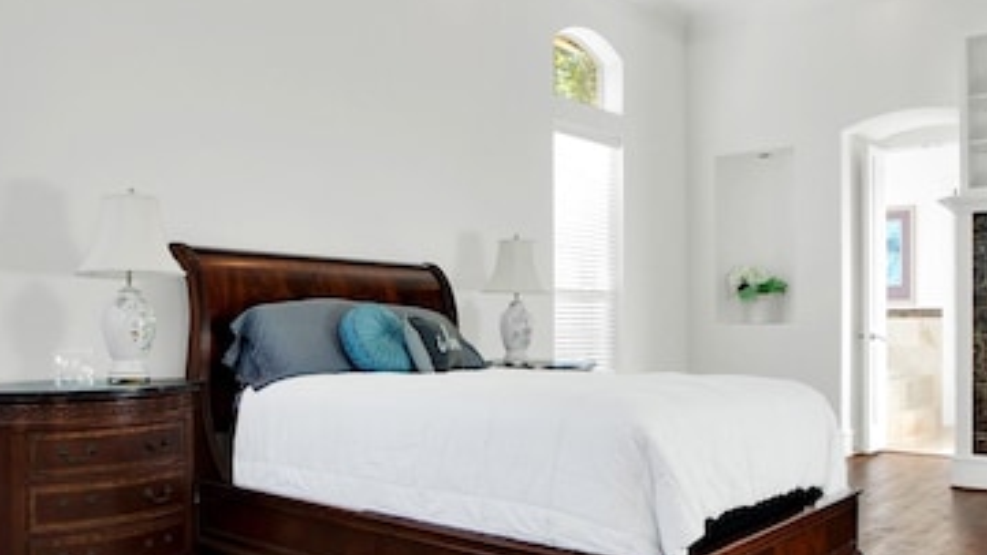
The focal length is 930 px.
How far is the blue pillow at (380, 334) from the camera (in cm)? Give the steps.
Opposite edges: (337, 337), (405, 337)
True size ≈ 28.7 cm
Size in the image = 405 − 337 = 68 px
Depth = focal length × true size ÷ size in the image = 930 × 28.7 ÷ 68 = 392.5 cm
